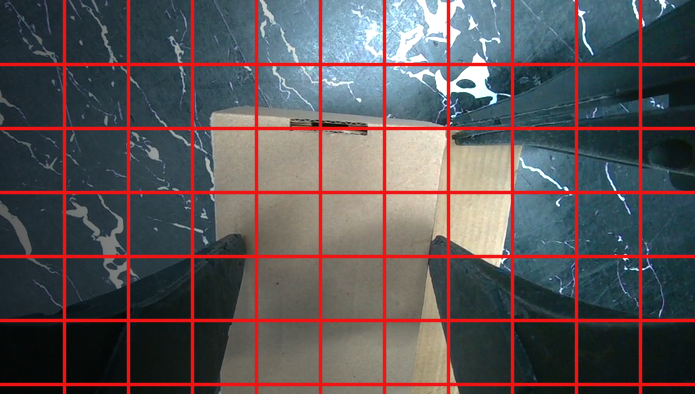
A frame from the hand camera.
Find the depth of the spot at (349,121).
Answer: 139 mm.
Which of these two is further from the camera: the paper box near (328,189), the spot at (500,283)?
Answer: The paper box near (328,189).
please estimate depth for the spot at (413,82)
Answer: 183 mm.
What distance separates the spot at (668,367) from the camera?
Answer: 45 mm.
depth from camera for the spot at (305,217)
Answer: 146 mm.
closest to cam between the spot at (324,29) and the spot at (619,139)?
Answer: The spot at (619,139).
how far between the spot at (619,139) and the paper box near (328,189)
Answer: 96 mm.
